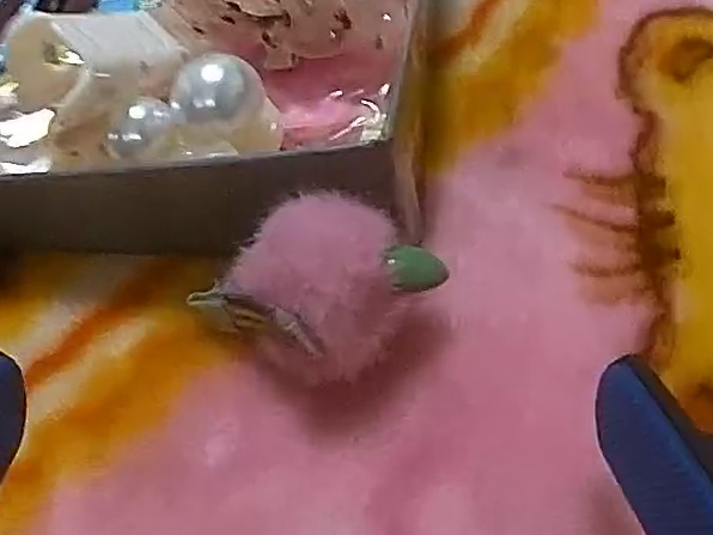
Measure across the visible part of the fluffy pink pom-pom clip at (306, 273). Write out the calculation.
Actual size ~ 3.6 cm
Edges: (257, 228), (387, 348)
Size in pixels = sqrt((387 - 257)**2 + (348 - 228)**2) = 177 px
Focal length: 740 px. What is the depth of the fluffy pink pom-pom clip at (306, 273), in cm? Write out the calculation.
Depth = focal length * actual size / size in pixels = 740 * 3.6 / 177 = 15.1 cm
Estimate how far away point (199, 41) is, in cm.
21.3
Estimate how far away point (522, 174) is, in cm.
18.5
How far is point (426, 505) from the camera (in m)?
0.132
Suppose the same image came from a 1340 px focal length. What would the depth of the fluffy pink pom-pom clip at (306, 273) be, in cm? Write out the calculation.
Depth = focal length * actual size / size in pixels = 1340 * 3.6 / 177 = 27.3 cm
